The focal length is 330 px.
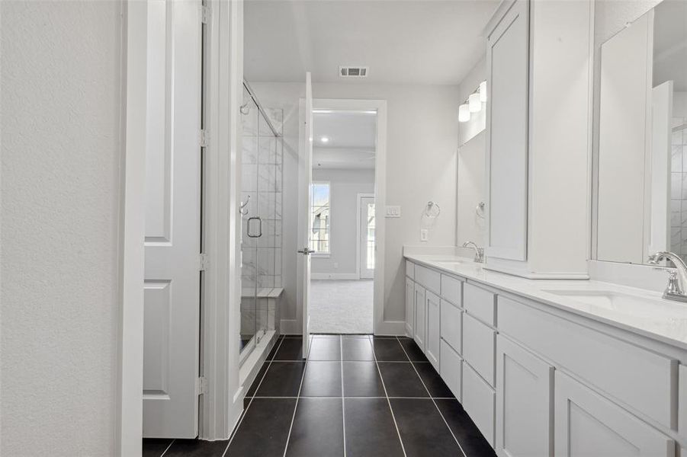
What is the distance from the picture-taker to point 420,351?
2.89 metres

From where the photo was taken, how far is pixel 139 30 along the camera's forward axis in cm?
76

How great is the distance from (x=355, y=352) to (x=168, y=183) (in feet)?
6.77

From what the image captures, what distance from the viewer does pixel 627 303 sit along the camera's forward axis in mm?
1247

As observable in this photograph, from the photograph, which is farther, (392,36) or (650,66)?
(392,36)

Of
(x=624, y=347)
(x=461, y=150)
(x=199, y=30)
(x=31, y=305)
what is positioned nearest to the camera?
(x=31, y=305)

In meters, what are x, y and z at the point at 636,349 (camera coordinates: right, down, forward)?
(0.69, 0.29, 0.78)

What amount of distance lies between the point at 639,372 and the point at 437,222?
2652 millimetres

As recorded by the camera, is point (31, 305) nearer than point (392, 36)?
Yes

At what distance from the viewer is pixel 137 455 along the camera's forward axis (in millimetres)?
794

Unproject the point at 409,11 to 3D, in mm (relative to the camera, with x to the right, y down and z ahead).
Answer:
(454, -1508, 2275)

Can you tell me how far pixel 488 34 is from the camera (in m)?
2.13

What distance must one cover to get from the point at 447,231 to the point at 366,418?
2092mm

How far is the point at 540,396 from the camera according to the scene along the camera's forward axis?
1.14m

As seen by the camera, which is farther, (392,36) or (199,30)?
(392,36)

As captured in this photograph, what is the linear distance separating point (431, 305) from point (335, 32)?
2210 millimetres

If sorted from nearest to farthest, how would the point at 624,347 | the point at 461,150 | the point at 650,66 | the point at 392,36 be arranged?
1. the point at 624,347
2. the point at 650,66
3. the point at 392,36
4. the point at 461,150

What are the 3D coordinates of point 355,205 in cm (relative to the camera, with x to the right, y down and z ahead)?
(29, -56, 788)

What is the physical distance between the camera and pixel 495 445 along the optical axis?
4.68 ft

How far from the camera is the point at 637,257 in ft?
4.44

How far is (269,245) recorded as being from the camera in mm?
3193

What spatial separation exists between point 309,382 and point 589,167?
6.84ft

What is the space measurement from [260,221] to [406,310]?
167 centimetres
